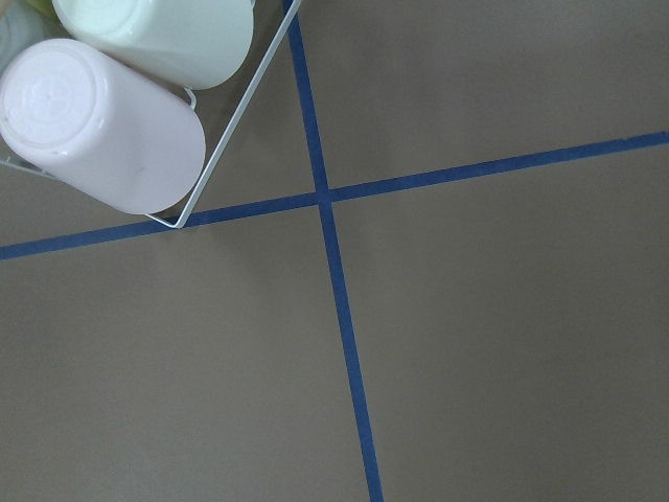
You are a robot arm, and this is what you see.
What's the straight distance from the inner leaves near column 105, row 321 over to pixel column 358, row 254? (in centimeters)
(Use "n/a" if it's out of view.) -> n/a
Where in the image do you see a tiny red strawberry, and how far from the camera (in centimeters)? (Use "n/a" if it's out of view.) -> n/a
Do you have the cup rack in sight? Answer yes or no. -> yes
